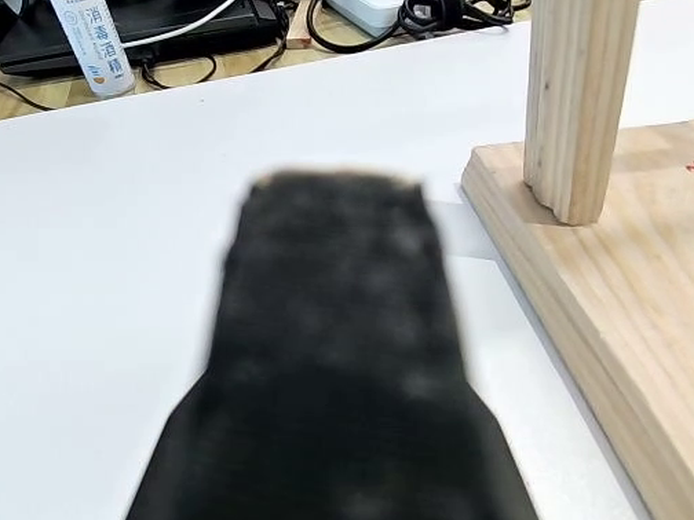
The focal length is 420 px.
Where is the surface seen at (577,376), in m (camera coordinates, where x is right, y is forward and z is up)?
(0.089, 0.161, -0.045)

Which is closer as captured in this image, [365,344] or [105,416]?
[365,344]

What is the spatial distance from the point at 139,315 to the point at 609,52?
0.21 meters

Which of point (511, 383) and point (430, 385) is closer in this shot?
point (430, 385)

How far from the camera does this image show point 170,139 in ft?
0.98

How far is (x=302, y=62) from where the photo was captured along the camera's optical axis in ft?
1.31

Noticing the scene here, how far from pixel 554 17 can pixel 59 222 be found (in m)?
0.26

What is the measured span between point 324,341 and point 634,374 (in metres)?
0.11

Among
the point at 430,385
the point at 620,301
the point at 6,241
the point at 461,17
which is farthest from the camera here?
the point at 461,17

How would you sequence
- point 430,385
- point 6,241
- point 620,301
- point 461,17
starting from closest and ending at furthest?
point 430,385 < point 620,301 < point 6,241 < point 461,17

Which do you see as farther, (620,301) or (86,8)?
(86,8)

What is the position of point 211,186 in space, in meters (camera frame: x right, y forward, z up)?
(-0.084, 0.260, 0.046)

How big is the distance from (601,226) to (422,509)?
0.524 feet

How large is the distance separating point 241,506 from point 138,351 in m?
0.13

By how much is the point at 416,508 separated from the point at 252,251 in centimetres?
10.3

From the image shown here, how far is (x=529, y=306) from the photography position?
19.0cm

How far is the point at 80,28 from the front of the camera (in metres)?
0.33

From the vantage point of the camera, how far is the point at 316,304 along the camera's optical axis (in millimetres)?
113

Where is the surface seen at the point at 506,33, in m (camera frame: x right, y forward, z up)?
(0.145, 0.400, 0.206)

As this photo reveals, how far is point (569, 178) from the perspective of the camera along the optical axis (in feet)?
0.57

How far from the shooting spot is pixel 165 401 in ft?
0.54

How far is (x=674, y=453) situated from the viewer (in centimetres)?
12.4

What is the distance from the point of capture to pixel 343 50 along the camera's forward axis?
1.329 feet
